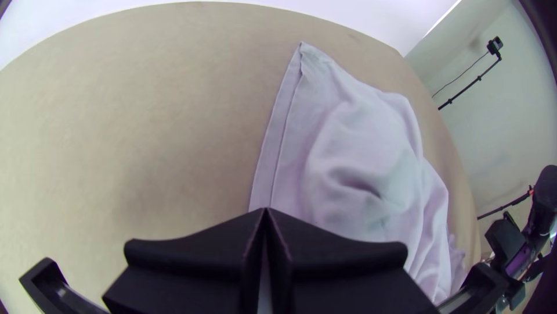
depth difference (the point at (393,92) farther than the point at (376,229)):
14.8 cm
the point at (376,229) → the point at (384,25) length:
57.0 cm
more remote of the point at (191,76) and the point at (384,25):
the point at (384,25)
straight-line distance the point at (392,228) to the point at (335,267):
14.9 cm
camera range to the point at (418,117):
29.8 cm
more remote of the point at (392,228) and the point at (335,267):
the point at (392,228)
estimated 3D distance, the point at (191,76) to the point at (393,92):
32.2 cm
